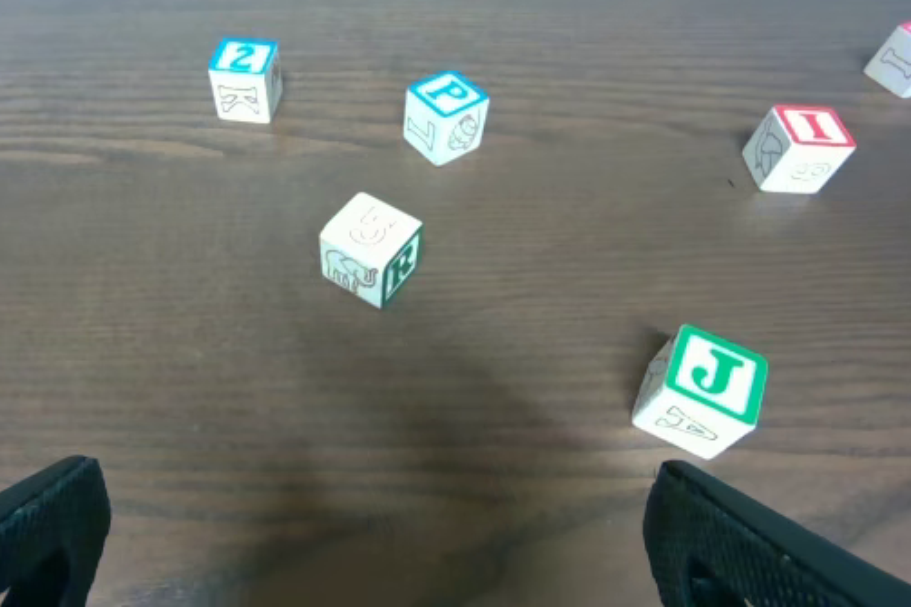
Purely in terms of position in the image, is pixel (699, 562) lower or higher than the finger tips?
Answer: Pixel (699, 562) is lower in the image.
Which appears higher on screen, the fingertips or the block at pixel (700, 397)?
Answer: The block at pixel (700, 397) is higher in the image.
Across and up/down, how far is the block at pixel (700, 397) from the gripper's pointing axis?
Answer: Go 108 mm to the right and 46 mm down.
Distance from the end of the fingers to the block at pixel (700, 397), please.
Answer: I'd put it at 145 mm.
